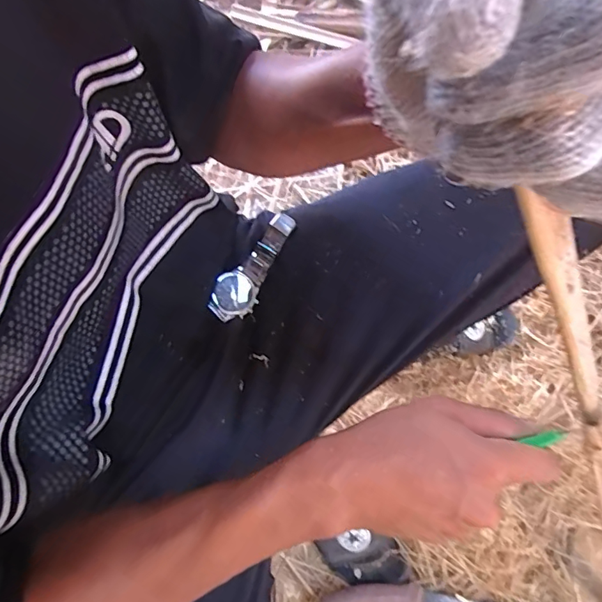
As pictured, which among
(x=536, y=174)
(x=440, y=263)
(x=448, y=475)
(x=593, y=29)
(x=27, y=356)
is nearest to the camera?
(x=593, y=29)

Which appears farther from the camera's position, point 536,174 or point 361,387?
point 361,387

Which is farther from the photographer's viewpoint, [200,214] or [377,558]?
[377,558]

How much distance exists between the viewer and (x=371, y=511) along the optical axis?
26.6cm

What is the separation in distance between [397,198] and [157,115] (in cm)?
19.5

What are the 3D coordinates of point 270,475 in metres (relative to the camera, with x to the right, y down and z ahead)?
(-0.017, 0.097, 0.270)

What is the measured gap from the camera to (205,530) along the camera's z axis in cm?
26.7

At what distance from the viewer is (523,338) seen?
789mm

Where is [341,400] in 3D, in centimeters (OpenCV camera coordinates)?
(3.4, 8.3, 40.6)

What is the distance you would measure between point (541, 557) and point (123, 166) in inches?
27.03

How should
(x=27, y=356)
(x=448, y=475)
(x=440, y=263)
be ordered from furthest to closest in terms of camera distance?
1. (x=440, y=263)
2. (x=27, y=356)
3. (x=448, y=475)

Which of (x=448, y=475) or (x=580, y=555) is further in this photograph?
(x=580, y=555)

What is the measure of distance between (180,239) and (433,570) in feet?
1.80

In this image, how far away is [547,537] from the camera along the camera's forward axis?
2.127 ft

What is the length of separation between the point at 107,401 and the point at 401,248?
0.25 m

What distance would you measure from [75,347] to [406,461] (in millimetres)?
230

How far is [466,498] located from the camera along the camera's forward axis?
0.26 meters

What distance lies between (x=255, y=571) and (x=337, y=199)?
0.34m

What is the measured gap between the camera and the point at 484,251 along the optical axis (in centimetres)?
37.4

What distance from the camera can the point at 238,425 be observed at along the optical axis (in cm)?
41.6

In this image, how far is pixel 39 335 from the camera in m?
0.29

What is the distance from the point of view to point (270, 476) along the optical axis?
10.60 inches

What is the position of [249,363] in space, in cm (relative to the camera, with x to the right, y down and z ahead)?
(-4.5, 5.5, 42.7)
